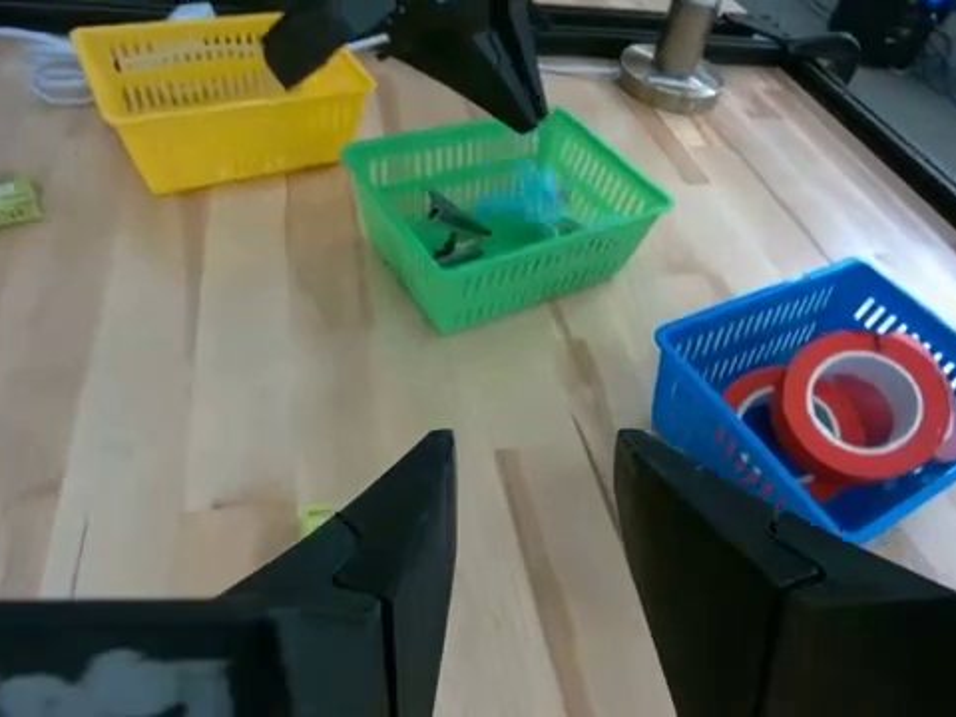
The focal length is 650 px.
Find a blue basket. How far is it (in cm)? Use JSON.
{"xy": [745, 335], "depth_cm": 32.6}
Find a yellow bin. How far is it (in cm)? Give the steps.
Location: (210, 122)
Edge pixels: (100, 112), (372, 91)
Size in pixels = √((372 - 100)² + (112 - 91)²) = 273 px
Physical size ≈ 15.0 cm
Depth = focal length × physical size / size in pixels = 650 × 15.0 / 273 = 35.7 cm
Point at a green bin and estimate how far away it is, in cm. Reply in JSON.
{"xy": [459, 160], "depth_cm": 39.2}
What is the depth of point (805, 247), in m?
0.449
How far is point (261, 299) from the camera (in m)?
0.341
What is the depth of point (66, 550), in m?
0.242
